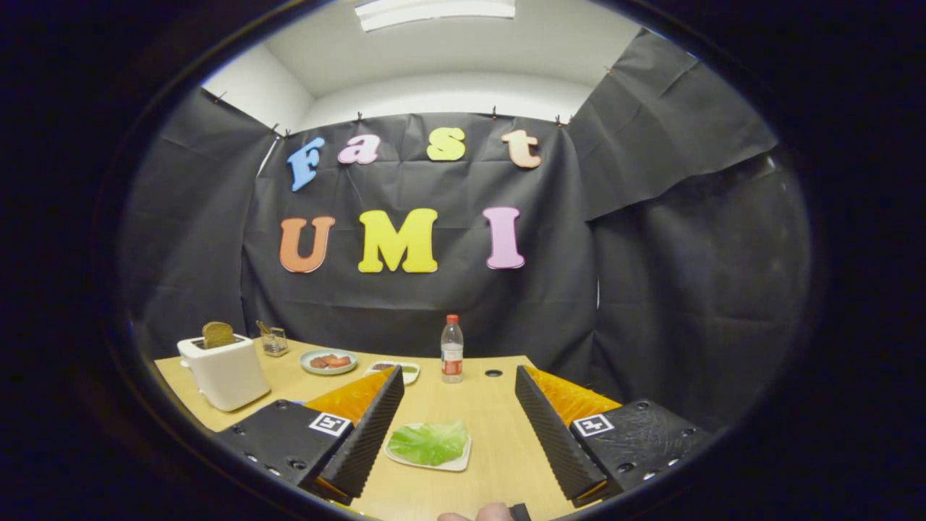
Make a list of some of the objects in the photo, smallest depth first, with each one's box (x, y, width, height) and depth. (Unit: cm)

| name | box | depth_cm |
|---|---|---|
| plastic water bottle | [441, 315, 23, 68] | 59.4 |
| colorful foam letter | [279, 216, 56, 57] | 92.0 |
| colorful foam letter | [287, 137, 38, 55] | 95.8 |
| colorful foam letter | [483, 207, 42, 62] | 100.4 |
| colorful foam letter | [358, 208, 80, 65] | 100.9 |
| colorful foam letter | [338, 135, 43, 29] | 101.2 |
| colorful foam letter | [426, 127, 39, 34] | 104.6 |
| colorful foam letter | [501, 130, 41, 39] | 104.8 |

